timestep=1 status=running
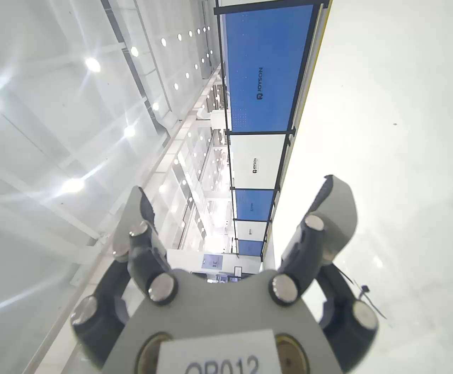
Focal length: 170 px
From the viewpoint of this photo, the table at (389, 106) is 0.18 m away.
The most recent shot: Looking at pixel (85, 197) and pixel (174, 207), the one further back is pixel (174, 207).
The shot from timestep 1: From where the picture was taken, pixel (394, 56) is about 0.17 m away.
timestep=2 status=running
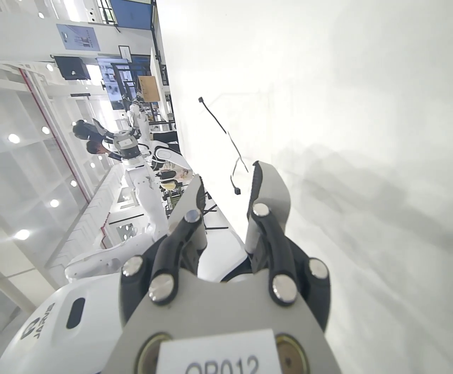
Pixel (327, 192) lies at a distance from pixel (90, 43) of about 4.72 m.
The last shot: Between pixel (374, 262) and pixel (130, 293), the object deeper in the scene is pixel (374, 262).
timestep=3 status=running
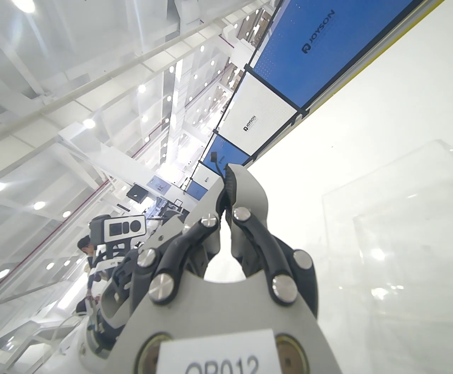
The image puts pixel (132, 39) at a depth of 4.86 m.
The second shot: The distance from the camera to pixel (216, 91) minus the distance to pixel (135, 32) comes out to -2.86 m.
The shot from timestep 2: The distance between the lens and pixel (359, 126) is 0.09 m.
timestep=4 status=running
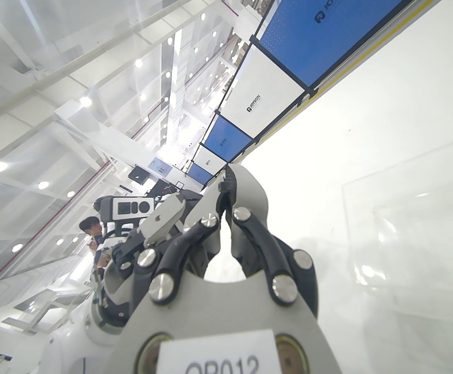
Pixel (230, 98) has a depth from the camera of 2.48 m.
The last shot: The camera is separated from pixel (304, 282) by 0.07 m.
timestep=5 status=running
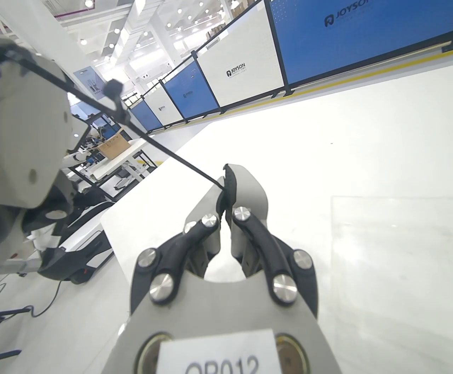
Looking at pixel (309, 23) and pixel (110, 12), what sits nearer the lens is pixel (309, 23).
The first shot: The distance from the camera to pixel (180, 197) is 7.61 m.
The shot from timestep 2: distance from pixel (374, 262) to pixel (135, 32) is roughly 4.64 m
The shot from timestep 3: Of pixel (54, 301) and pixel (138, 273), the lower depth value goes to pixel (138, 273).
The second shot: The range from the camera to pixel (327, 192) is 0.11 m.
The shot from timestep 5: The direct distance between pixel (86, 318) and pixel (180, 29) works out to 7.63 m.
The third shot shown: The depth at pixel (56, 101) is 3.97 m.
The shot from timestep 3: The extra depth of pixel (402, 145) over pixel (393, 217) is 0.03 m.
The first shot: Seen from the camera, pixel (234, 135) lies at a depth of 2.43 m.
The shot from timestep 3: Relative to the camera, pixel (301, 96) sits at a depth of 2.04 m.
